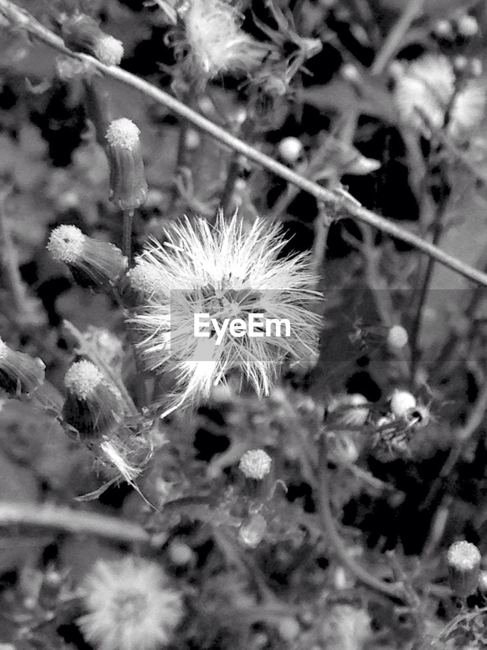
the small white flower head at x=224, y=295 measured width: 2.1 cm
